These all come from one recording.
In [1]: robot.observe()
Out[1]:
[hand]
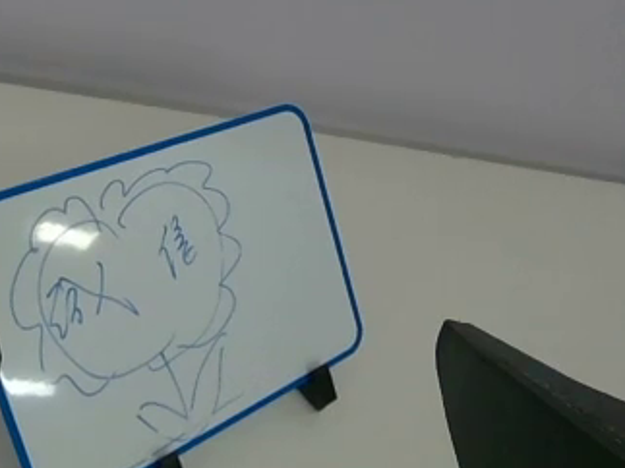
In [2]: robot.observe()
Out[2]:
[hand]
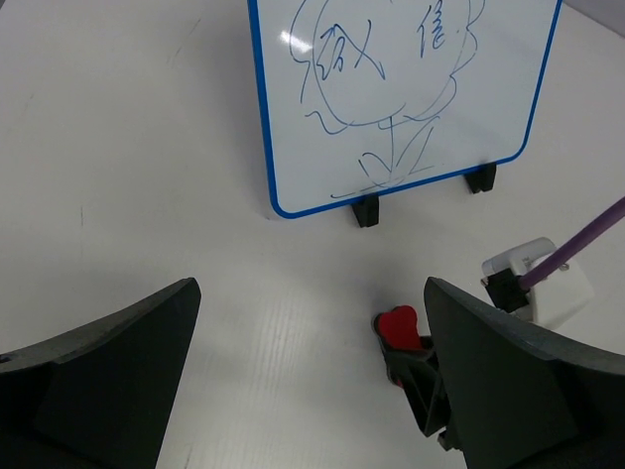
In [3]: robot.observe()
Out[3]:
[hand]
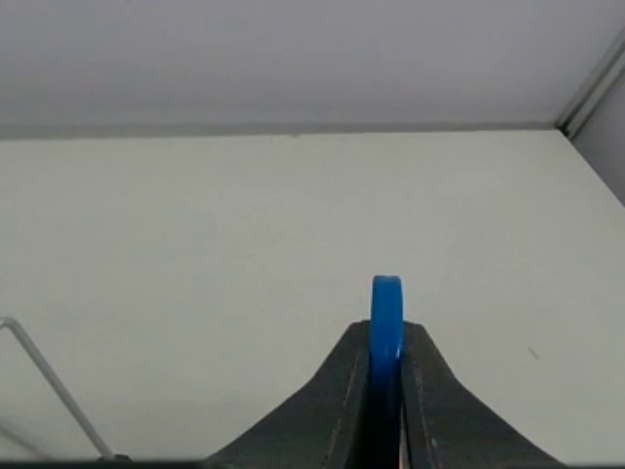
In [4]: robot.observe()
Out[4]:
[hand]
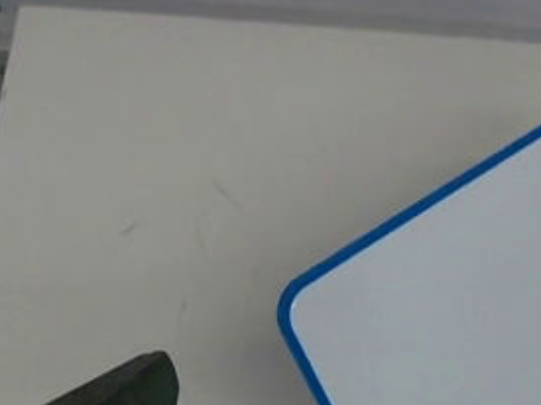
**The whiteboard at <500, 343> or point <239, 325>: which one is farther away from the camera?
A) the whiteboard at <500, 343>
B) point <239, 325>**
B

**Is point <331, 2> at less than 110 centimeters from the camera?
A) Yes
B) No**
A

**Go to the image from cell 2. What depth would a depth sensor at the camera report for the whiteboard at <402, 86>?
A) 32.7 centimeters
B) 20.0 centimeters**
A

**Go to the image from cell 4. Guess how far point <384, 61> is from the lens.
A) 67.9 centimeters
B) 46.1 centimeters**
A

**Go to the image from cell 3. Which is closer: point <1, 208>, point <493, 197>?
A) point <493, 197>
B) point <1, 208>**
B

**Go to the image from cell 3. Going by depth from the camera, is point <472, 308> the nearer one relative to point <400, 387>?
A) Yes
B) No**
B

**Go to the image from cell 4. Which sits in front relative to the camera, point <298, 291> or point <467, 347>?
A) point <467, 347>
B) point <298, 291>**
B

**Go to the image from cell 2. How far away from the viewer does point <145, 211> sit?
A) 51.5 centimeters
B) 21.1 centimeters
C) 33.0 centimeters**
C

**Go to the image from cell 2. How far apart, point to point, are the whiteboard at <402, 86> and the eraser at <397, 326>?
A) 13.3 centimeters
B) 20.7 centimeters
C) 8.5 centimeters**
B

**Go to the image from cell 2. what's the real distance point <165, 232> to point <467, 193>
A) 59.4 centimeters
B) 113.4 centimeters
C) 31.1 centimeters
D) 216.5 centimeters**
C

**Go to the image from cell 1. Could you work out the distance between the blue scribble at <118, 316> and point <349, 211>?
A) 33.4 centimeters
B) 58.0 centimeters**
A

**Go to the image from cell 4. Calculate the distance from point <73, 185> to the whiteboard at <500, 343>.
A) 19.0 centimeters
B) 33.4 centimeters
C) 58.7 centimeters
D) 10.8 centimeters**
B

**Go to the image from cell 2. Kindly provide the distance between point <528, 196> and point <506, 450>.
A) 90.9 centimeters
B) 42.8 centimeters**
B

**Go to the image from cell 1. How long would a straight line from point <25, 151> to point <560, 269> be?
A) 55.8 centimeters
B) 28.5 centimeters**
A

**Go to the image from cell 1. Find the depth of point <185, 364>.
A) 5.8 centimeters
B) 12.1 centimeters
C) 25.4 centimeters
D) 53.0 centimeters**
D

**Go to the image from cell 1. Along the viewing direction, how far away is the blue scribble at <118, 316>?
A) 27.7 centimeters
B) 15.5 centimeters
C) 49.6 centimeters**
C

